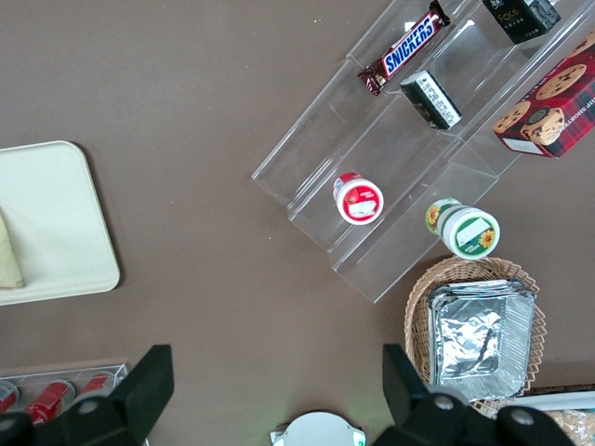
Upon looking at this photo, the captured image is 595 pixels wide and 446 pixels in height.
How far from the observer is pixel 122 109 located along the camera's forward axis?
0.547 meters

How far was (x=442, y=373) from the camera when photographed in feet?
1.980

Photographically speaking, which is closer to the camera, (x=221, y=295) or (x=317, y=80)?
(x=317, y=80)

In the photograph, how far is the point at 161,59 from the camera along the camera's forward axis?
1.739 ft

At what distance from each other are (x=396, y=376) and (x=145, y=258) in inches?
22.63

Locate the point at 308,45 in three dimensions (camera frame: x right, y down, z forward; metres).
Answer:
(0.007, -0.252, 0.531)

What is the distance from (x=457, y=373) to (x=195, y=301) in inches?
17.91

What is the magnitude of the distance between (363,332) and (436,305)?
153mm

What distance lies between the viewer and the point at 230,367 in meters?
0.677

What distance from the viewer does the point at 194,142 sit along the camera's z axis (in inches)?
22.19

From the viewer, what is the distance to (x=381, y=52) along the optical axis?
1.739 feet

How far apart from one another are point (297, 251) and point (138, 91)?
1.127 feet

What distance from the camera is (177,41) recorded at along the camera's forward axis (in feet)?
1.718

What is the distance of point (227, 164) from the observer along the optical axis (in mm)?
576

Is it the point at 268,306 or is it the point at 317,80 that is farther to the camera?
the point at 268,306

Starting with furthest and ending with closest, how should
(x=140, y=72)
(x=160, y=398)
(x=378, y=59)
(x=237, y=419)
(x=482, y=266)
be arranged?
(x=237, y=419) → (x=482, y=266) → (x=140, y=72) → (x=378, y=59) → (x=160, y=398)

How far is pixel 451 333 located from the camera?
0.592 meters

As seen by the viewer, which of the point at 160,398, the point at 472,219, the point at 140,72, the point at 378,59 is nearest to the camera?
the point at 160,398

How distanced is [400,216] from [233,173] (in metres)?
0.266

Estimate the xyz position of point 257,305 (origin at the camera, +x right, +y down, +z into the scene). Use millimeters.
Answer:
(-79, 149, 645)

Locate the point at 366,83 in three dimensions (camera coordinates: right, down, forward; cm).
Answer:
(8.4, -18.2, 48.9)

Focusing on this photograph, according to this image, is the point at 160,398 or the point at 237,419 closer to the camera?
the point at 160,398

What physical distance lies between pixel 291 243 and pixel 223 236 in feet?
0.370
